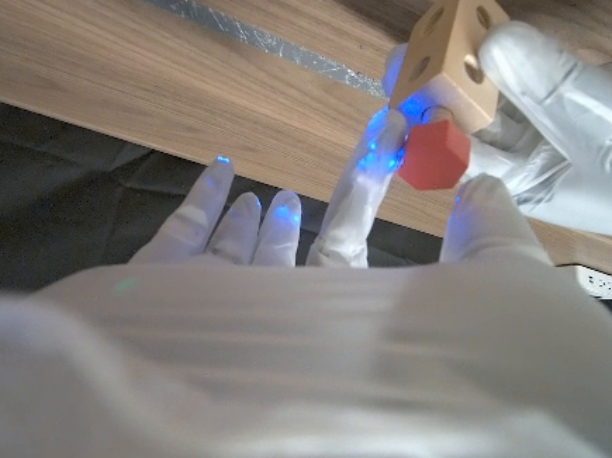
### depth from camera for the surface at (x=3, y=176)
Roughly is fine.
It's 38 centimeters away.

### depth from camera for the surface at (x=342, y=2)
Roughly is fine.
It's 24 centimeters away.

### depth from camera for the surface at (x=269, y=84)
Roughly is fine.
It's 32 centimeters away.

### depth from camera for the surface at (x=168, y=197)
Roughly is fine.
It's 46 centimeters away.

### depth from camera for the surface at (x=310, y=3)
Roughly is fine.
It's 24 centimeters away.

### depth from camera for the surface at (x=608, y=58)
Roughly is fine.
It's 26 centimeters away.

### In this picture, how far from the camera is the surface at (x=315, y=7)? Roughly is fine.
The depth is 24 centimeters.

